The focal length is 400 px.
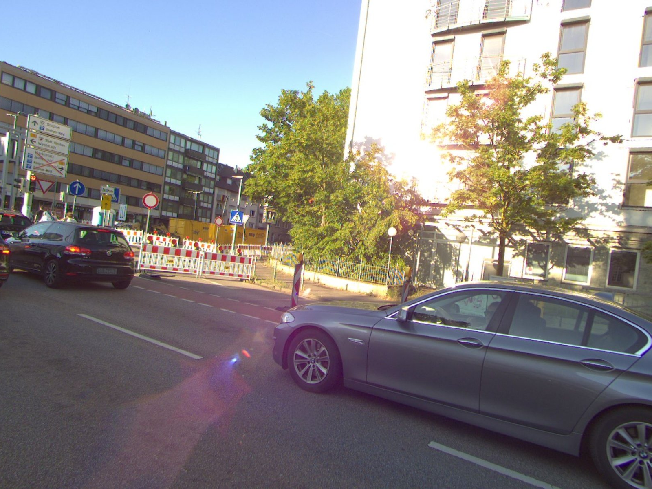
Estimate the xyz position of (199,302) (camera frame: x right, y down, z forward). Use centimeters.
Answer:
(-313, 137, 1001)

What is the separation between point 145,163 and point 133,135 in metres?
4.40

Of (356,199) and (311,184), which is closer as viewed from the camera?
(356,199)

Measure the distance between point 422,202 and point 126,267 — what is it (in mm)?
13471

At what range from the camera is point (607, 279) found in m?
16.3

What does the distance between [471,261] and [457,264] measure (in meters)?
0.70

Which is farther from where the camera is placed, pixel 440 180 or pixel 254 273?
pixel 440 180

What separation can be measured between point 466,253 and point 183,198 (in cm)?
6311

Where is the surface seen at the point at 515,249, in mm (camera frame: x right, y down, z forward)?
(8623, 225, 18038)

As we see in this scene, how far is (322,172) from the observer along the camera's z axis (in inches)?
699

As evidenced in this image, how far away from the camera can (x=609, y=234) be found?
16302 mm

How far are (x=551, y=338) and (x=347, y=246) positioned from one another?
14.6 meters

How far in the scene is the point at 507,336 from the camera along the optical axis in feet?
11.3

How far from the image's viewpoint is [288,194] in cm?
2377

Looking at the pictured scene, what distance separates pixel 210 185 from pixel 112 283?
71.9 meters

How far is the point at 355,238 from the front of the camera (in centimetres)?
1793

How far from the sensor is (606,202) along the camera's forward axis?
16464mm

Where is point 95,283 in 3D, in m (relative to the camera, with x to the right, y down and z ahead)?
(-5.30, 0.85, 9.39)

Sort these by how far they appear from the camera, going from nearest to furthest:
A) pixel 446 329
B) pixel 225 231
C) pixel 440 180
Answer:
1. pixel 446 329
2. pixel 440 180
3. pixel 225 231

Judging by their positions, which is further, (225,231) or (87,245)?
(225,231)

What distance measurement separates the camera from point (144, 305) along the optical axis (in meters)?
8.51

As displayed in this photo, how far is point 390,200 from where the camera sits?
1723cm

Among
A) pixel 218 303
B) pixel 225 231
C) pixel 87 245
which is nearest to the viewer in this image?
pixel 87 245
